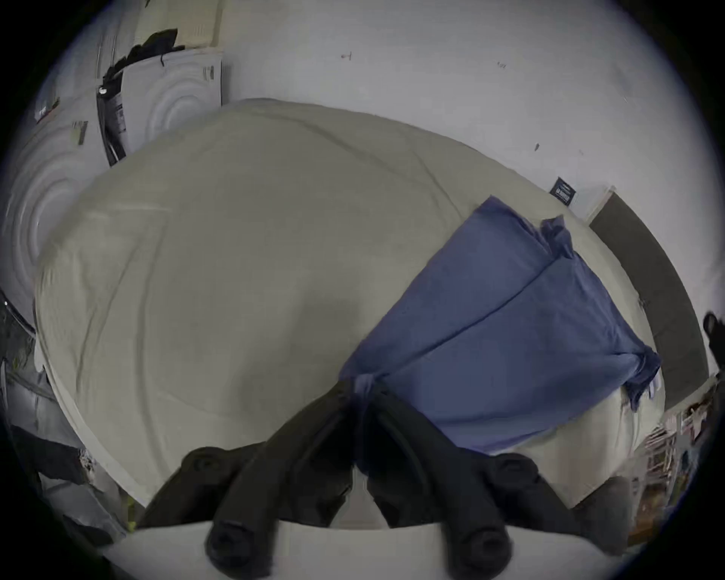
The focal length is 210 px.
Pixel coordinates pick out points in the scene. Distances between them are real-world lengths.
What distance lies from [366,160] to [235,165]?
0.202 meters

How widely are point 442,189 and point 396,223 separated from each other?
0.153 metres

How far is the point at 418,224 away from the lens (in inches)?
8.85

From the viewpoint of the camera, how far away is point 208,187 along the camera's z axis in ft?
0.658

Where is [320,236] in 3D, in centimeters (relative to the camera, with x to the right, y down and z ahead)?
(-3.8, -4.8, 18.4)

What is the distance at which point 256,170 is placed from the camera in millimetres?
236

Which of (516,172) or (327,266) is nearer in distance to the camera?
(327,266)

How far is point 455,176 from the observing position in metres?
0.362

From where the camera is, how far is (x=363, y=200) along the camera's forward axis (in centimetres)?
23.0

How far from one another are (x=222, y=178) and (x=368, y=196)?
0.192m

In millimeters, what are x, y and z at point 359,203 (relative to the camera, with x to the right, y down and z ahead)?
(-4, -97, 225)

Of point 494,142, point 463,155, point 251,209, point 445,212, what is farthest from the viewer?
point 494,142

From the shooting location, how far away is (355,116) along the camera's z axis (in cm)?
57.2

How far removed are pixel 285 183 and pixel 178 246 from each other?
0.140 metres

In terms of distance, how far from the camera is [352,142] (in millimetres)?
353

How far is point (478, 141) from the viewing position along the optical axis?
743 mm

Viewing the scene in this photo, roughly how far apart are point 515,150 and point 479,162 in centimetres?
47.9

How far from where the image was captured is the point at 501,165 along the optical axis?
71.4cm

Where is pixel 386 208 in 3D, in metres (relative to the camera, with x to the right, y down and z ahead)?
(0.026, -0.093, 0.230)

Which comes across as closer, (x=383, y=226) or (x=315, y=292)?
(x=315, y=292)

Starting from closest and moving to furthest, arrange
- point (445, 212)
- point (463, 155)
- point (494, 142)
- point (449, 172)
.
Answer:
1. point (445, 212)
2. point (449, 172)
3. point (463, 155)
4. point (494, 142)

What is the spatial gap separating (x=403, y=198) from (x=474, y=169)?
0.379 m

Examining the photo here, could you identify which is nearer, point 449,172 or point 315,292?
point 315,292
